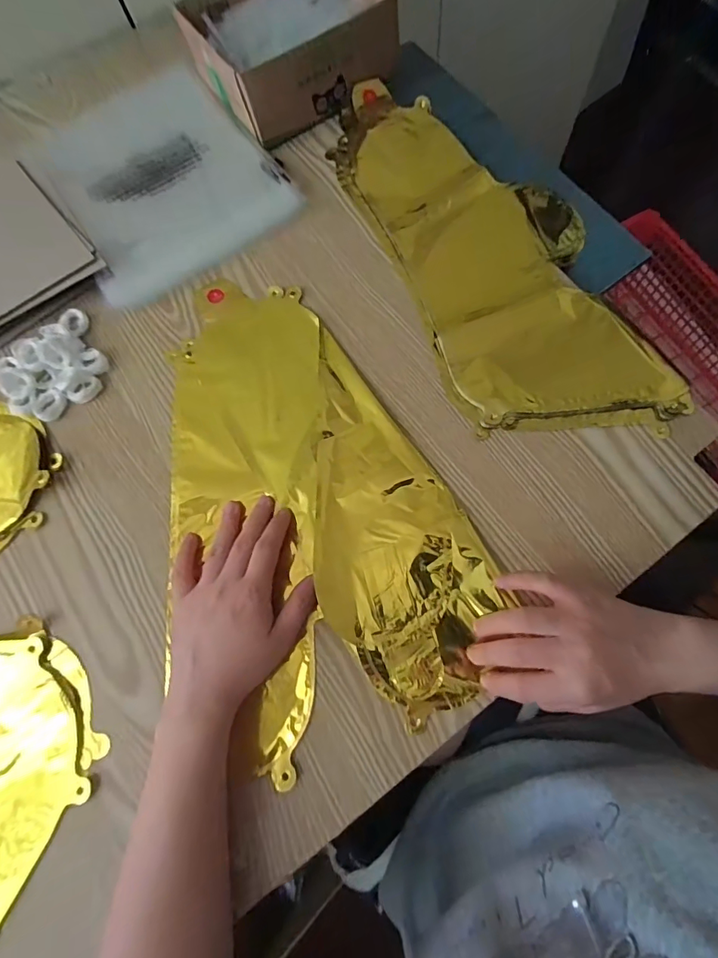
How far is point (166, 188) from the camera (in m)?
0.442
